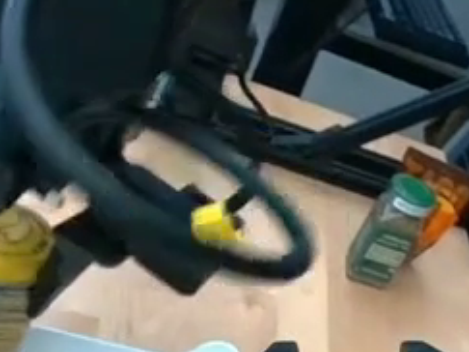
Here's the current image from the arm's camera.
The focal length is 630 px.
Question: Would someone who claims the green-lidded jar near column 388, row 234 lies right of the image centre be mistaken?
Answer: no

Question: Dragging the green-lidded jar to the right in the image: away from the centre or toward the centre?
Answer: away from the centre

Question: Suppose another picture is butted against this photo's left edge. Is the green lid nearer that shared border than the opposite edge?
Answer: no

